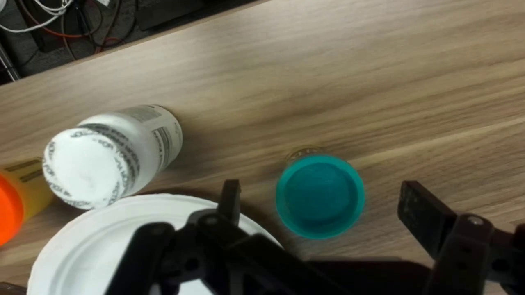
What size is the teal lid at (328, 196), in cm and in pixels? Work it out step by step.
True span ≈ 5.0 cm
Edge pixels: (276, 196), (364, 196)
Span in the image = 364 − 276 = 88 px
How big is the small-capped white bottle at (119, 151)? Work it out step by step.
True span ≈ 8.5 cm
Edge pixels: (50, 186), (178, 122)
Span in the image = √((178 − 50)² + (186 − 122)²) = 143 px
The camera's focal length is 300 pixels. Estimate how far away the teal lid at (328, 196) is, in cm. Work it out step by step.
Distance = focal length × true span ÷ span in the image = 300 × 5.0 ÷ 88 = 17.0 cm
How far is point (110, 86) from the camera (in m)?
0.21
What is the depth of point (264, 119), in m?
0.21
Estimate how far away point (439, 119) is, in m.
0.21
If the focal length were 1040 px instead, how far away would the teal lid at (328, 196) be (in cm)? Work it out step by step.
Distance = focal length × true span ÷ span in the image = 1040 × 5.0 ÷ 88 = 59.1 cm
